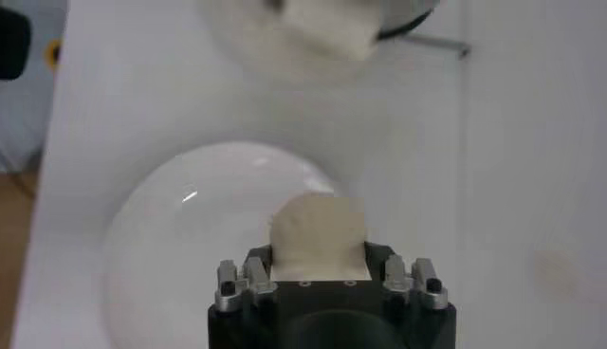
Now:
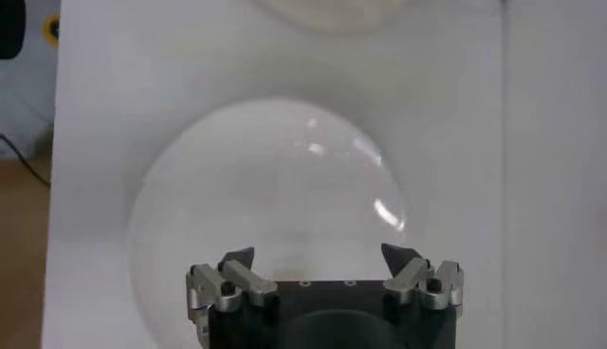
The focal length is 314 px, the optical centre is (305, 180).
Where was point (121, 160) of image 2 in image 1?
[104, 187]
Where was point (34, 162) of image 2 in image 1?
[25, 175]
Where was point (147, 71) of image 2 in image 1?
[134, 110]
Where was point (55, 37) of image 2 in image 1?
[55, 61]
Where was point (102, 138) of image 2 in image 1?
[89, 167]
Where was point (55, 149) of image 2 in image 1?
[45, 175]
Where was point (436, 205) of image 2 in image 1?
[392, 237]
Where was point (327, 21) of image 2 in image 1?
[298, 72]
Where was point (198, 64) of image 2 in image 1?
[180, 106]
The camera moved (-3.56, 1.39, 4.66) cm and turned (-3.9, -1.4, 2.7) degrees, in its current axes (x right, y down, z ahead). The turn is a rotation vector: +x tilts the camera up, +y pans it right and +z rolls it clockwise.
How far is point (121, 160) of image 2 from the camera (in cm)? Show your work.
Match in image 1: (104, 187)
Lens distortion: small
Without the rotation = (104, 187) rotated by (3.9, 1.4, -2.7) degrees = (115, 175)
Disparity in y = 175 - 160 = 15 px
Pixels from centre = 175 - 180 = -5 px
Depth = (focal length × move down - pixels from centre × move ahead) / disparity = (314 × 1.39 - (-5) × 4.66) / 15 = (436.46 - (-23.3)) / 15 = 459.76 / 15 = 30.7 cm
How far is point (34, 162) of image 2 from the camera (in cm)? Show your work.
Match in image 1: (25, 175)
Lens distortion: small
Without the rotation = (25, 175) rotated by (3.9, 1.4, -2.7) degrees = (38, 167)
Disparity in y = 167 - 162 = 5 px, too small to triangulate
Depth by eye ≈ 79.9 cm
